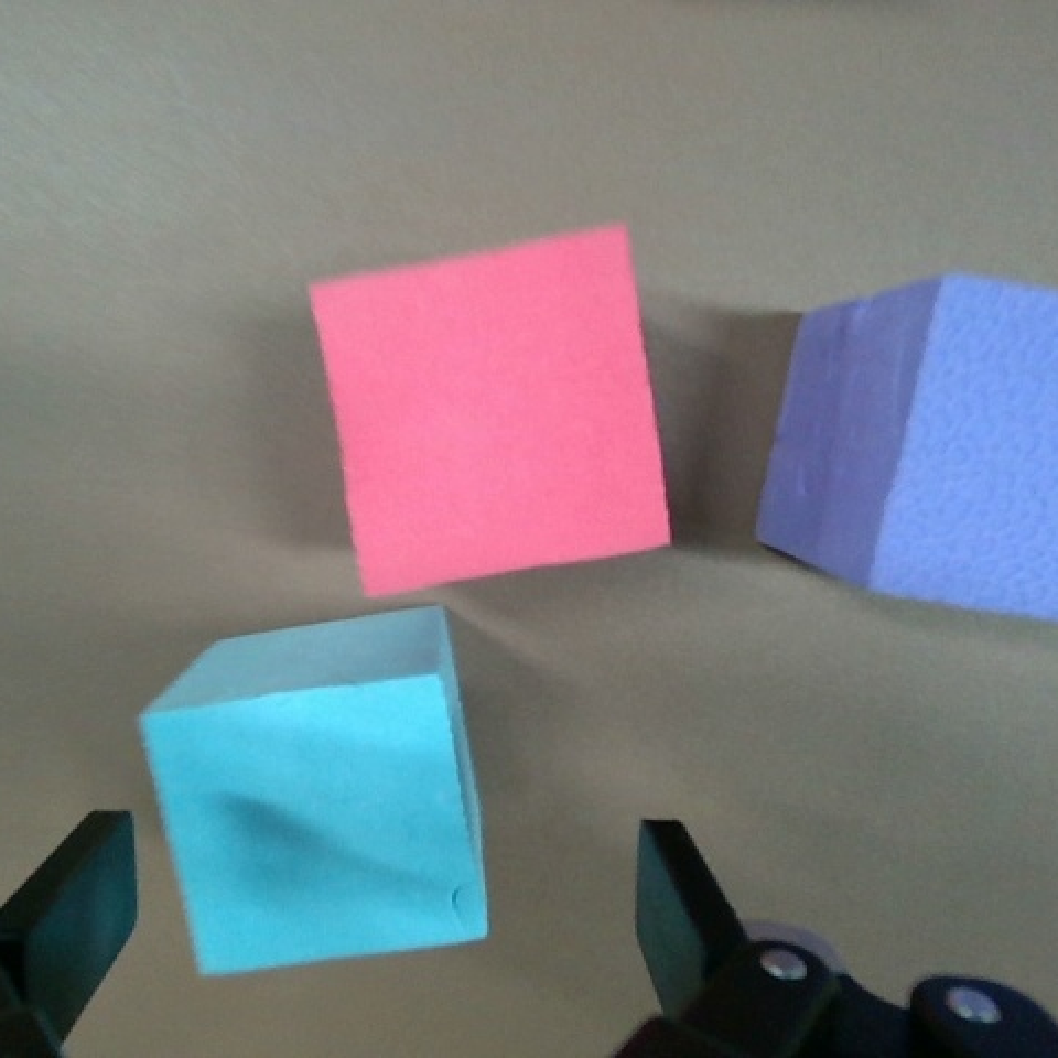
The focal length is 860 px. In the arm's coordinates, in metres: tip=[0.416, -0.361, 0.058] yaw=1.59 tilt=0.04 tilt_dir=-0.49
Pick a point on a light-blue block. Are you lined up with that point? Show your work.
Light-blue block: at (322, 794)
Going straight down, the gripper lands at: (390, 844)
Error right in the picture ≈ -0.014 m
Error up in the picture ≈ 0.010 m
Picture right, in the arm's axes = (cos(yaw), sin(yaw)) = (cos(1.59), sin(1.59)) = (-0.019, 1.000)
Picture up, in the arm's axes = (-sin(yaw), cos(yaw)) = (-1.000, -0.019)
Move = error right × picture right + error up × picture up = -0.014 × (-0.019, 1.000) + 0.010 × (-1.000, -0.019) = (-0.010, -0.014) m
Goal = tip + move = (0.416, -0.361) + (-0.010, -0.014) = (0.406, -0.375) m
Distance to move = √((-0.010)² + (-0.014)²) = 0.017 m
Lined up (within 0.02 m)? 0.017 < 0.02, so yes
